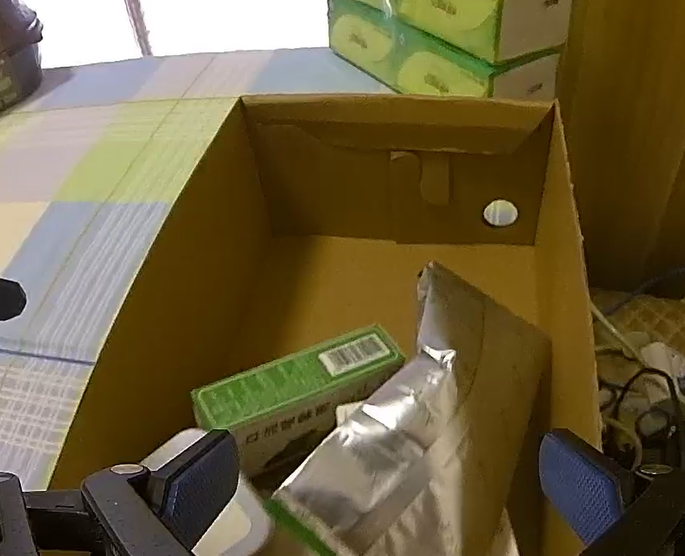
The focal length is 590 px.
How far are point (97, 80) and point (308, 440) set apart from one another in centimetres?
60.6

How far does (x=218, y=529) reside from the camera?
243mm

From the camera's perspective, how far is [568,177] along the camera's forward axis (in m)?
0.31

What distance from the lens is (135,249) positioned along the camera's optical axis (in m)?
0.49

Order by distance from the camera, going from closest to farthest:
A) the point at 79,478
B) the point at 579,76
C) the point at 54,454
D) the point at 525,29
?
the point at 79,478, the point at 54,454, the point at 525,29, the point at 579,76

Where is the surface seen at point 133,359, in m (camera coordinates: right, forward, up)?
(-0.104, 0.284, -0.040)

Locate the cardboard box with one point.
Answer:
[562, 237]

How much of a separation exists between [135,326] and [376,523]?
0.508 feet

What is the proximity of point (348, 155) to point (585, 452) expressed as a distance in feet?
1.06

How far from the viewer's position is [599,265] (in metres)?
0.91

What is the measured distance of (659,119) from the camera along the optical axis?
691mm

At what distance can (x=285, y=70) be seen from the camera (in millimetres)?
671

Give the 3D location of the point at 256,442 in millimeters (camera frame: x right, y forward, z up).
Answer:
(-45, 302, -85)

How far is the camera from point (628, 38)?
2.022 ft

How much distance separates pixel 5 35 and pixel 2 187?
21.7cm

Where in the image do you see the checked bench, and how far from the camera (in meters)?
(8, 237), 0.530 meters

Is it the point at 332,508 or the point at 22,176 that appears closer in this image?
the point at 332,508

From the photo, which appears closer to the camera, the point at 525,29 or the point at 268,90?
the point at 525,29

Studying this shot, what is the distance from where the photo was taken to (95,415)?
0.820 ft
